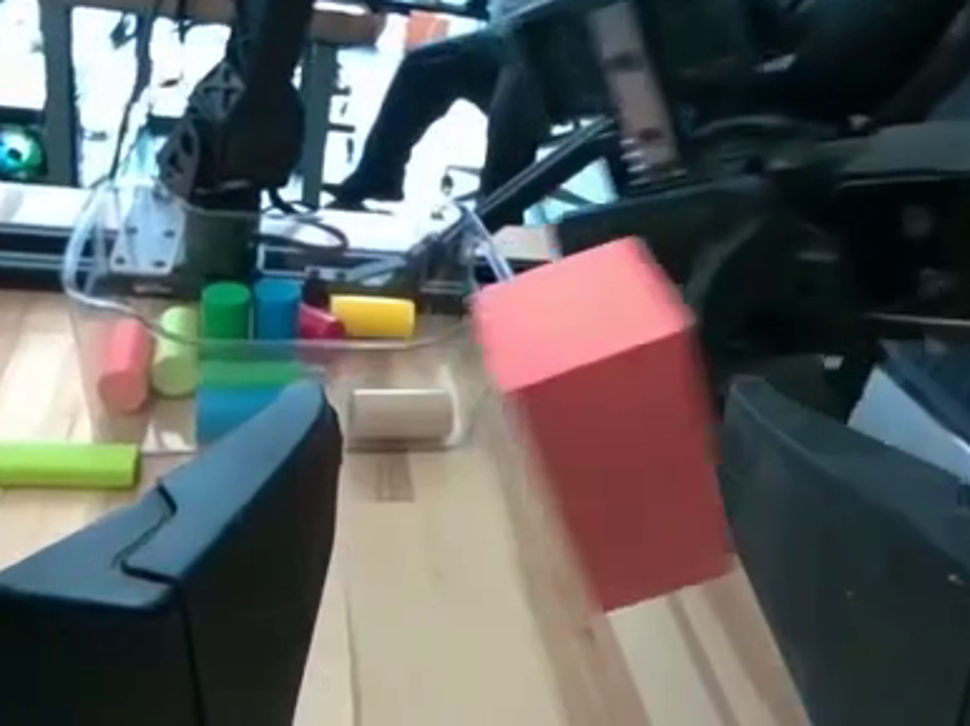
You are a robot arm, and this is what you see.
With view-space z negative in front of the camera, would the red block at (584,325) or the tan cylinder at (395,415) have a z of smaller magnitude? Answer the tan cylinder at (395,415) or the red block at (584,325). The red block.
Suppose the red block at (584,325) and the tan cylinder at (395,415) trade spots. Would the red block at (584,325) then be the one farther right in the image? No.
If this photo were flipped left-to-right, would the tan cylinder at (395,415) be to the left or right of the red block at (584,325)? Right.
